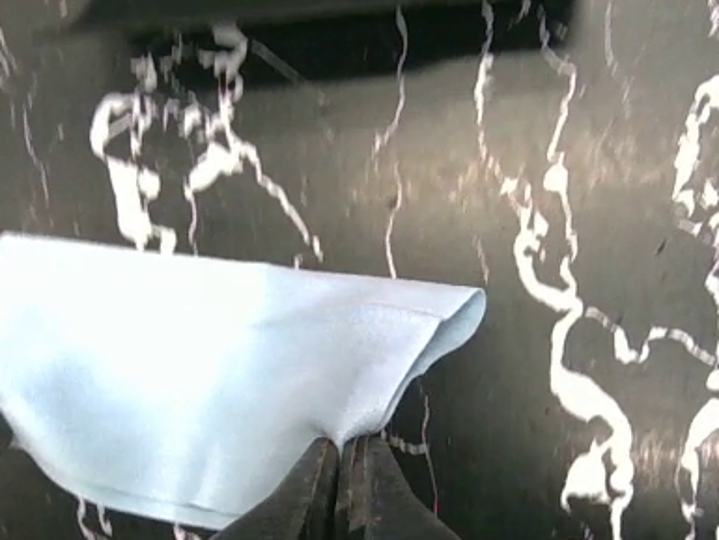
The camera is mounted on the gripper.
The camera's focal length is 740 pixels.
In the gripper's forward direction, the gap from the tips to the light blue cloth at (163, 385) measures 0.02 m.
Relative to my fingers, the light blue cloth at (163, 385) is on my left.
